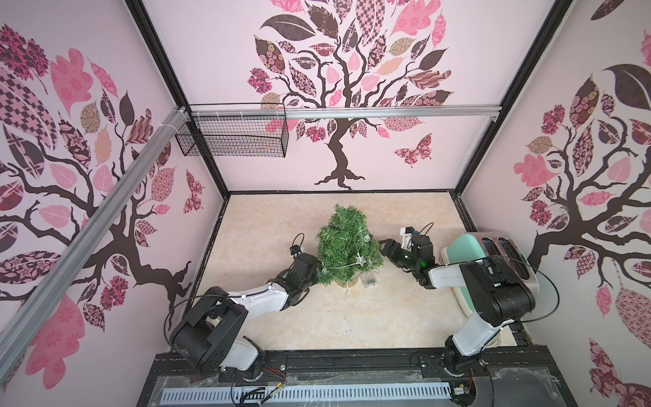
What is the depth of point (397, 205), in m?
1.193
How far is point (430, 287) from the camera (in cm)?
72.0
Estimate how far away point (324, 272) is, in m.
0.735
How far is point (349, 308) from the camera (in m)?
0.873
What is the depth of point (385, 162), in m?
1.174
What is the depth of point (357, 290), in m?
0.915
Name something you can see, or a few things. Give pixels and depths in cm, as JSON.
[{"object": "black wire basket", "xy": [267, 136], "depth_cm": 81.7}, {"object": "clear battery box", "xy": [370, 280], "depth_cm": 93.0}]
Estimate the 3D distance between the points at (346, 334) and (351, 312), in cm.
7.5
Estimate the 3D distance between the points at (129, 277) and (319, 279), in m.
0.531
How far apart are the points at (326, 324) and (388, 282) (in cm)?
27.9
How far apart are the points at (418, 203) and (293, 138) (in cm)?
65.9
